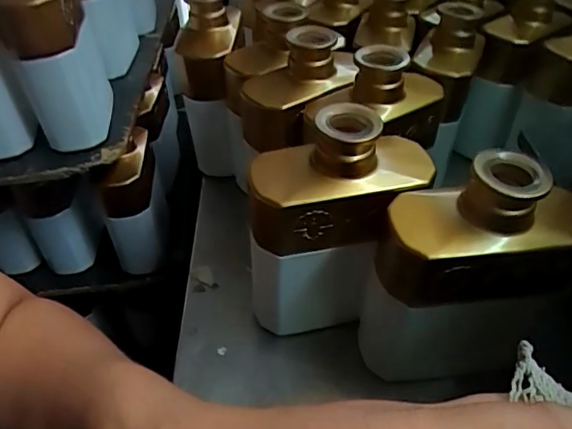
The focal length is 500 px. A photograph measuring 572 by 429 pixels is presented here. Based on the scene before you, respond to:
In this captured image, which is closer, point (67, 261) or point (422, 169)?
point (422, 169)

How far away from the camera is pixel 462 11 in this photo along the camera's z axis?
14.48 inches

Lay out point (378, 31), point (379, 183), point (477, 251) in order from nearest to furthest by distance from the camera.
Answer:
point (477, 251)
point (379, 183)
point (378, 31)

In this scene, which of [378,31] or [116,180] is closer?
[378,31]

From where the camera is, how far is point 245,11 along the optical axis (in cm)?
52.3

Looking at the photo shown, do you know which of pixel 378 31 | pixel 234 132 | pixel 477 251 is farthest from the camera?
pixel 234 132

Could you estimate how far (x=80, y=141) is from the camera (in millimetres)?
453

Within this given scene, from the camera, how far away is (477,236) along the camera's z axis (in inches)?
10.14

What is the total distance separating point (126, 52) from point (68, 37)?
6.80 inches

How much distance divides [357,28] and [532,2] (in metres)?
0.153

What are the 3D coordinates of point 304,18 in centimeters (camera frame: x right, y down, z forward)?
(1.2, -13.2, 33.7)

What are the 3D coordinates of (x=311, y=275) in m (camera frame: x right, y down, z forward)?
(0.017, 0.041, 0.334)

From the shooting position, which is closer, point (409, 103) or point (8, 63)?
point (409, 103)

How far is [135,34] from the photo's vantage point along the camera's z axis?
0.611 m

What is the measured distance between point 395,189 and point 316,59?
11.3 centimetres

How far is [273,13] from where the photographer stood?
1.186 ft

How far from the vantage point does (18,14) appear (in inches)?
15.82

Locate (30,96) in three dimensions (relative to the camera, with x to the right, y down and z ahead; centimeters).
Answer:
(-21.8, -10.0, 42.6)

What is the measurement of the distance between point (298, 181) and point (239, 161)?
22.0cm

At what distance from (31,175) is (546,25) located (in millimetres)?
472

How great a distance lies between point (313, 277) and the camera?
0.336 meters

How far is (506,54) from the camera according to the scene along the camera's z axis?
0.432m
